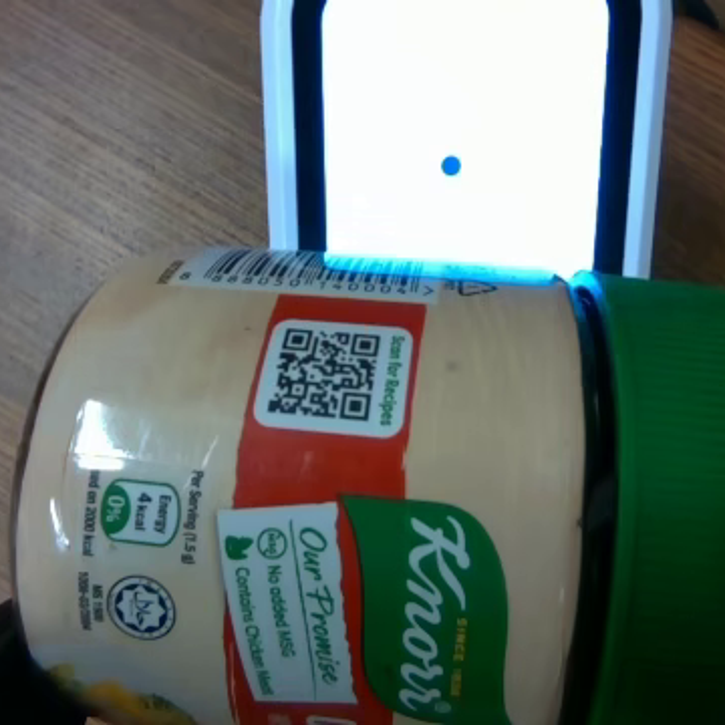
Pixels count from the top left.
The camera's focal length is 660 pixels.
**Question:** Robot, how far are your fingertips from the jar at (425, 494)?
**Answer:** Approximately 3.9 cm.

